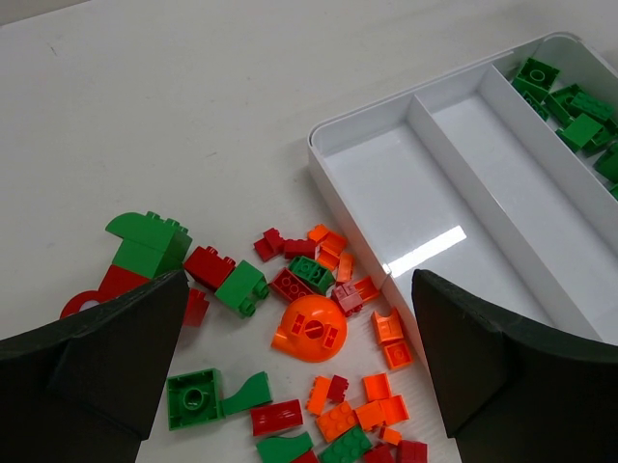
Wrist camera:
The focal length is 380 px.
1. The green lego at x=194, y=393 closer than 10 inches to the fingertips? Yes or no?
yes
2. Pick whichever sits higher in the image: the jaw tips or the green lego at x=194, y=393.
the jaw tips
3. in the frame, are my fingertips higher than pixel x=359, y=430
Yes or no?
yes
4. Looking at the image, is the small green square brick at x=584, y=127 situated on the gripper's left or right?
right
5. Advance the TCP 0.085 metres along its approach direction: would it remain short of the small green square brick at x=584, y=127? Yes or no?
yes
